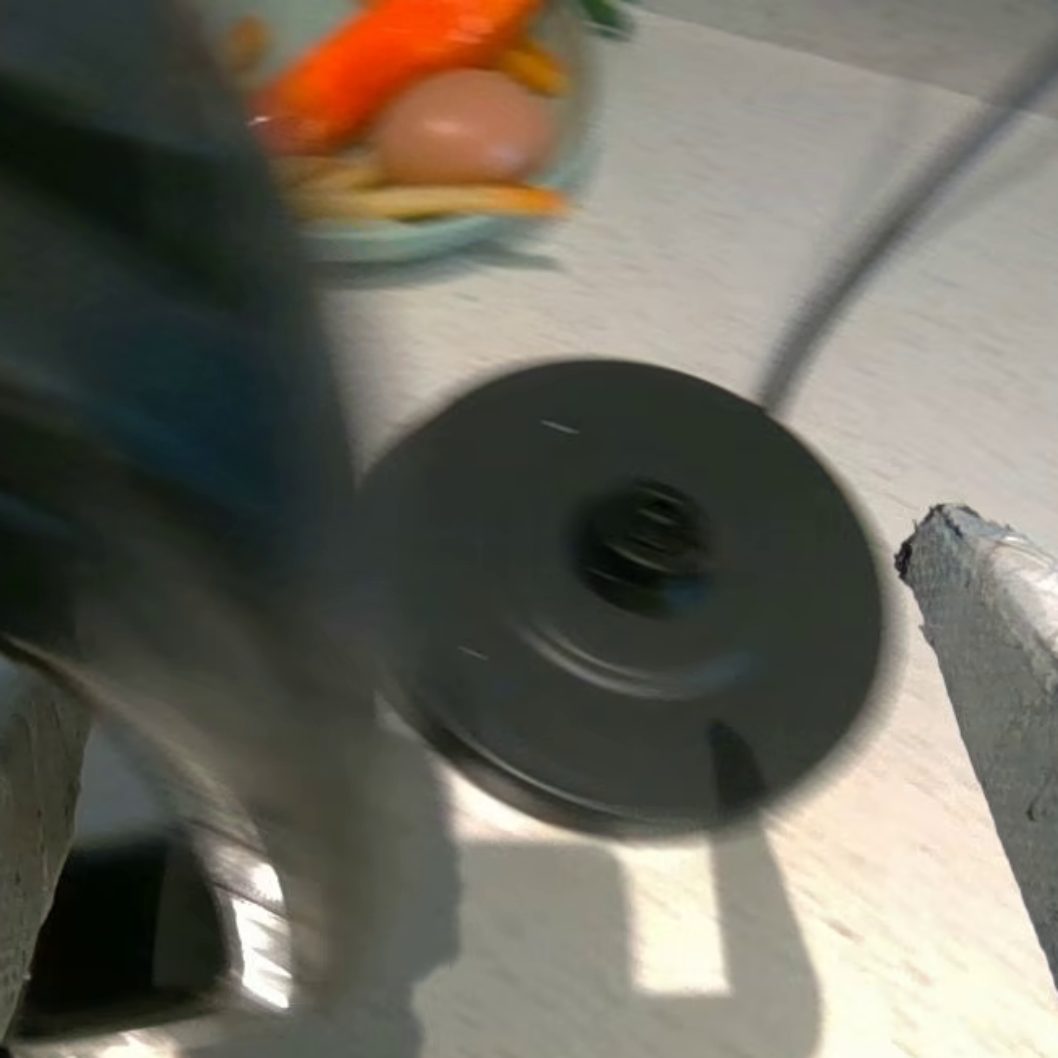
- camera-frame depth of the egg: 32.8 centimeters
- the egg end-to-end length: 5.7 centimeters
